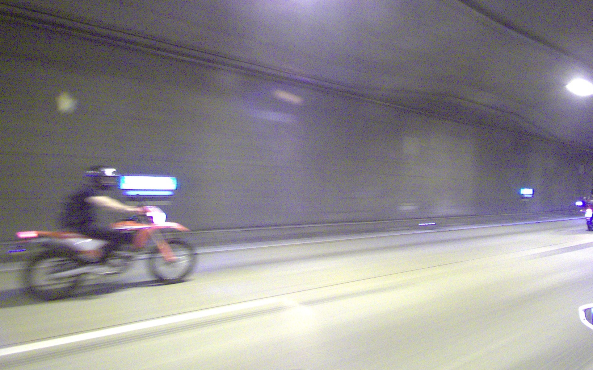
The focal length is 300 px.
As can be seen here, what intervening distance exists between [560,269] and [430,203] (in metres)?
8.33

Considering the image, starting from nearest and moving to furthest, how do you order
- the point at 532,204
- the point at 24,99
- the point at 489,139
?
the point at 24,99 < the point at 489,139 < the point at 532,204

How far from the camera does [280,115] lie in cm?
987

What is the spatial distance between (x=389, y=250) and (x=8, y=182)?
862cm

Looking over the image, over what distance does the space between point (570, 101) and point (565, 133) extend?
6067mm

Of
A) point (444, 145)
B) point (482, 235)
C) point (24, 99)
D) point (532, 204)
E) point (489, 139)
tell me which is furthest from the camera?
point (532, 204)

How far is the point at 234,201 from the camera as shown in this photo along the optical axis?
9.19 m

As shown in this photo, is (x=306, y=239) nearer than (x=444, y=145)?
Yes

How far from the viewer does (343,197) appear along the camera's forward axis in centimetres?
1143

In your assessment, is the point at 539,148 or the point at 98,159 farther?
the point at 539,148

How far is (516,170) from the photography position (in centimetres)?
1844

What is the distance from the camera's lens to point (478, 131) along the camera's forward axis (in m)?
16.0

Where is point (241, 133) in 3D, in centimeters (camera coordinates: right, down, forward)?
(-174, -156, 916)

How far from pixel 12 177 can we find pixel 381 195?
1120 centimetres

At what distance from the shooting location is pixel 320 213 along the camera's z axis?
10832mm

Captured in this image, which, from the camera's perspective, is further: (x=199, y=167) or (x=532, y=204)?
(x=532, y=204)

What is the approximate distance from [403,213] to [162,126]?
9996 mm

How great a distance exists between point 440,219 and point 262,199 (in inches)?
329

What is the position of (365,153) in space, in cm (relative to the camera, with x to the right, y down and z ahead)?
(259, -127, 1187)

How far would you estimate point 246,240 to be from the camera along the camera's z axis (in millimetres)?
8129

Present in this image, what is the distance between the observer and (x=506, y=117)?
57.2ft

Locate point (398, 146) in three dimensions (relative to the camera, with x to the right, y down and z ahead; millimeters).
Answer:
(4227, -1644, 12874)

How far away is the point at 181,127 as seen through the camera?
830 centimetres
